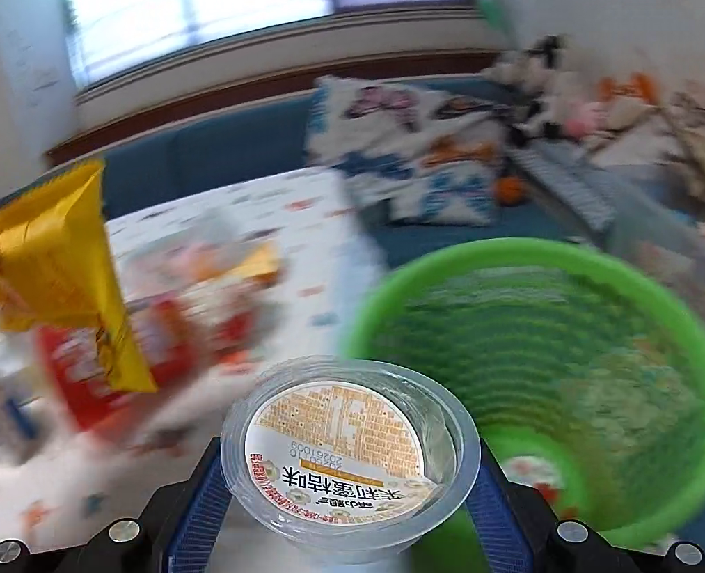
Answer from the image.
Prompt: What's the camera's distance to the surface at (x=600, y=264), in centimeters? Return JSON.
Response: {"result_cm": 31.6}

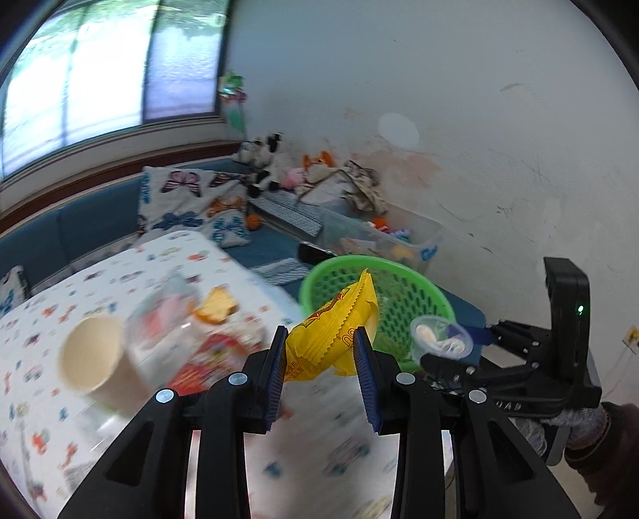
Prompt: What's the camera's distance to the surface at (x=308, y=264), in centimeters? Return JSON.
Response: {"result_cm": 100.4}

